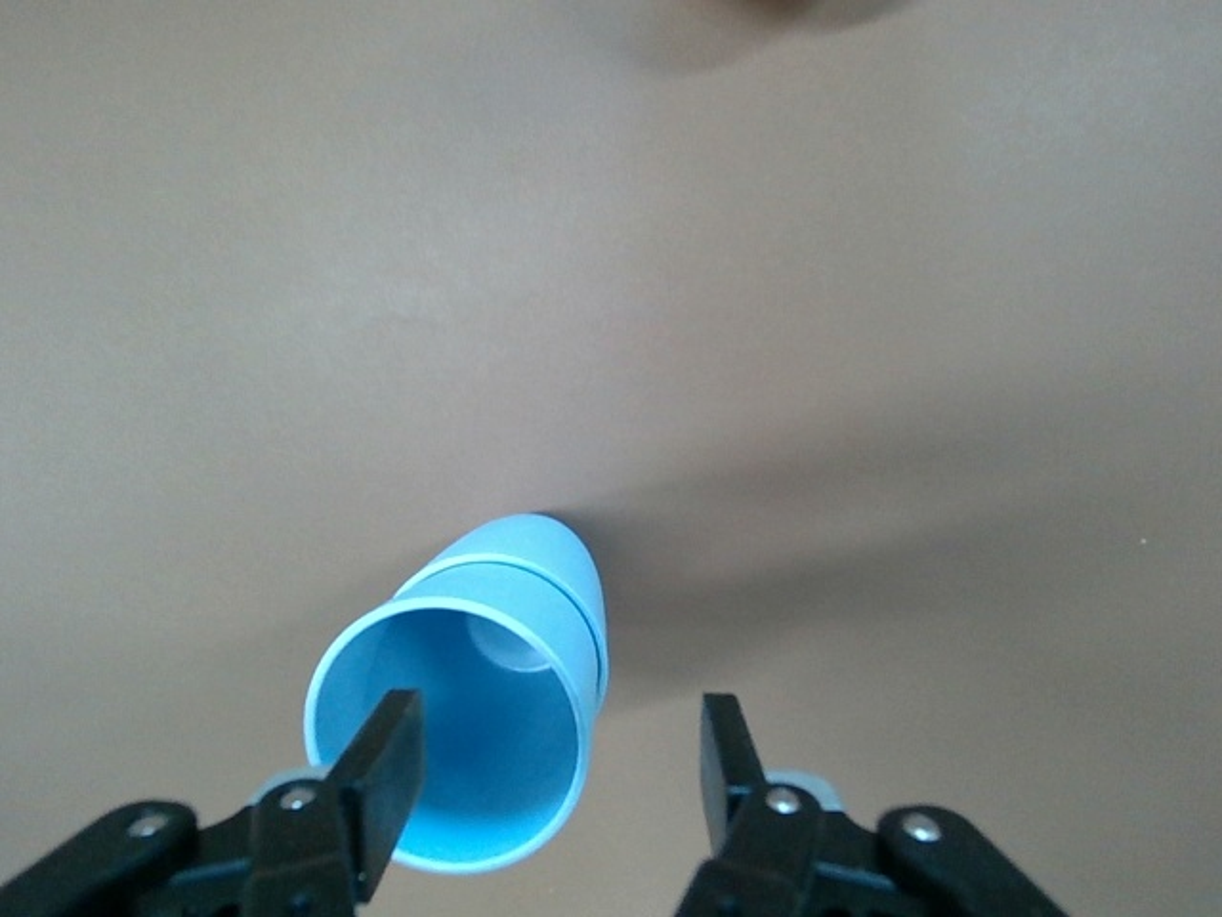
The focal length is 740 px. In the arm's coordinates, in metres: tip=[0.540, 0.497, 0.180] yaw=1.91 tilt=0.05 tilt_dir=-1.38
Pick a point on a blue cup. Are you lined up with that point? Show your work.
Blue cup: pixel (503, 768)
Going straight down, the gripper lands at: (583, 655)
Gap right in the picture ≈ -0.029 m
Gap up in the picture ≈ -0.047 m
Picture right, in the arm's axes = (cos(yaw), sin(yaw)) = (cos(1.91), sin(1.91)) = (-0.333, 0.943)
Picture up, in the arm's axes = (-sin(yaw), cos(yaw)) = (-0.943, -0.333)
Move = gap right × picture right + gap up × picture up = -0.029 × (-0.333, 0.943) + (-0.047) × (-0.943, -0.333) = (0.054, -0.012) m
Goal = tip + move = (0.540, 0.497) + (0.054, -0.012) = (0.594, 0.485) m
Distance to move = √(0.054² + (-0.012)²) = 0.055 m
Lined up (within 0.02 m)? 0.055 ≥ 0.02, so no
